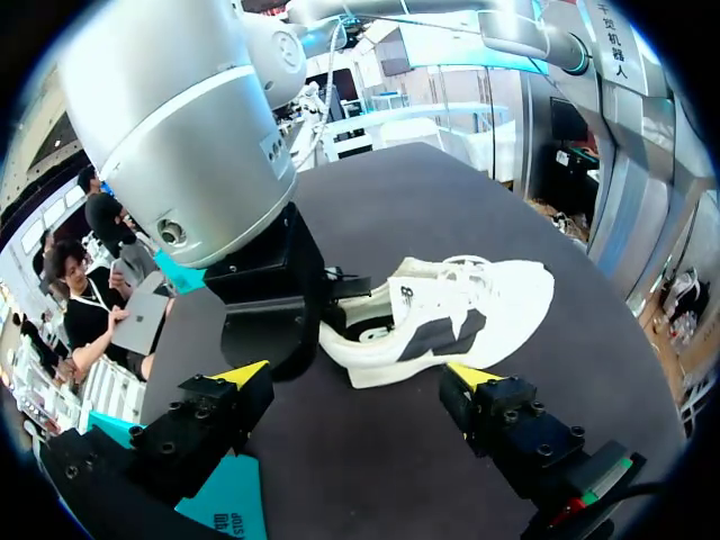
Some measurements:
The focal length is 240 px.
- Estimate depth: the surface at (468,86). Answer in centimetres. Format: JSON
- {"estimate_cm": 258.7}
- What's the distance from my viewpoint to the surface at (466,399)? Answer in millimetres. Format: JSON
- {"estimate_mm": 74}
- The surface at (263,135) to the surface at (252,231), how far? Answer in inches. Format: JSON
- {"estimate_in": 1.8}
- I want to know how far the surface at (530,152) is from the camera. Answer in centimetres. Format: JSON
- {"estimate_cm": 132.0}
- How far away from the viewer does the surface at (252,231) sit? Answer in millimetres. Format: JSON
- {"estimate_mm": 101}
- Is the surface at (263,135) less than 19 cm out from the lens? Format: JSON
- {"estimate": true}
